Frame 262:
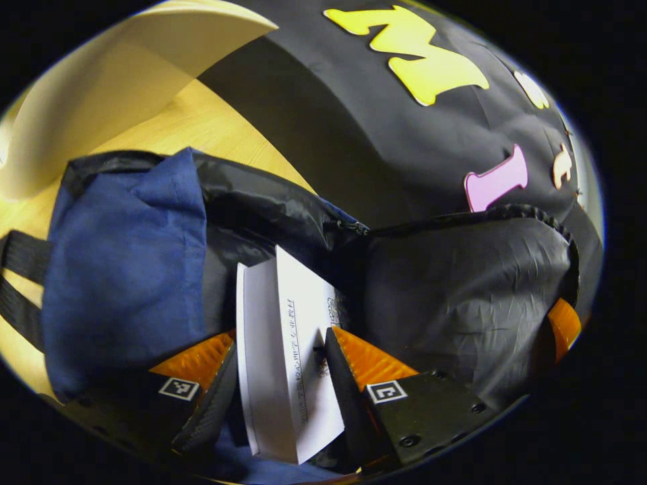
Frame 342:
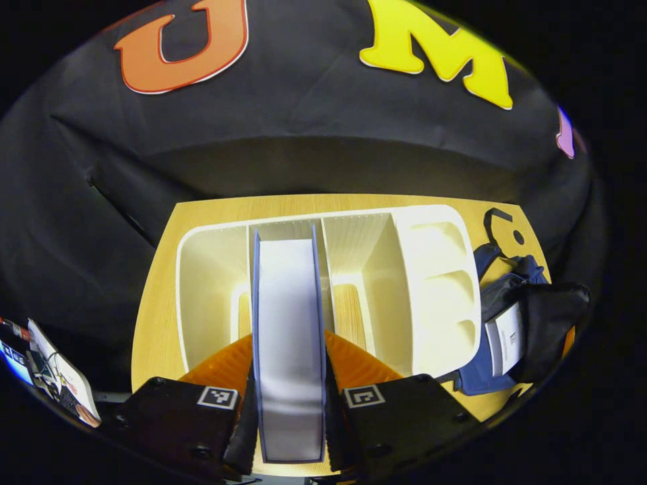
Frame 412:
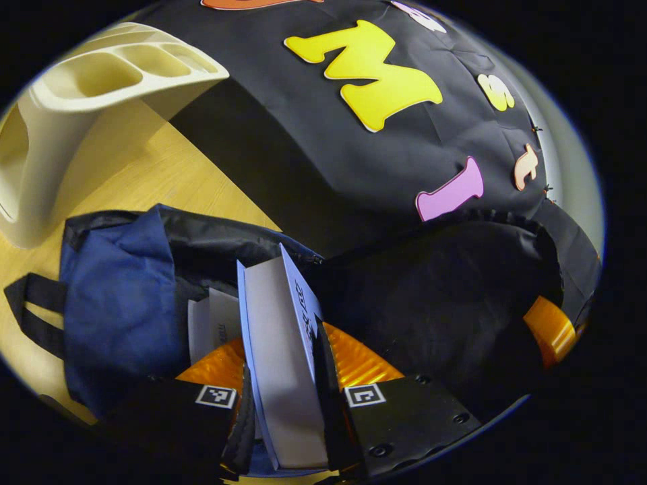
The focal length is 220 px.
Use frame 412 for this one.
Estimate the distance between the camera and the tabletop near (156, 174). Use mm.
226 mm
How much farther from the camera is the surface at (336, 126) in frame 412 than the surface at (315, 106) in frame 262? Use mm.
70 mm
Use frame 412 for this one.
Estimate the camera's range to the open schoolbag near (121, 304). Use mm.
90 mm
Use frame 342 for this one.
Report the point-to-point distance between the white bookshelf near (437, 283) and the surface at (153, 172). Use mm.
619 mm
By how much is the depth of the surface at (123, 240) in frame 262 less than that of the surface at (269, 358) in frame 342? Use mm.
25 mm
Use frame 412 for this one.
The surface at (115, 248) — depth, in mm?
101 mm
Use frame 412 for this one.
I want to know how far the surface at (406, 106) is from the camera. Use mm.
395 mm
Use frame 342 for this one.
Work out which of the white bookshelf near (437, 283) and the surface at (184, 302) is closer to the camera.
the surface at (184, 302)
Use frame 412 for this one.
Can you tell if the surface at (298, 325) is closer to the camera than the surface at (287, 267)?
yep
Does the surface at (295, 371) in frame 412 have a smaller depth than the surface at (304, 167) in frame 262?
yep
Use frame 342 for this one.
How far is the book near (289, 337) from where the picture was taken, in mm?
107 mm
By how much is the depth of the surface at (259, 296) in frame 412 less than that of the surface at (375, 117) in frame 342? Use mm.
187 mm
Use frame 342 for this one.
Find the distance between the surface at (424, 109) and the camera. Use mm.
289 mm
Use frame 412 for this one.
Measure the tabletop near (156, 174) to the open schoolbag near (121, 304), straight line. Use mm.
238 mm
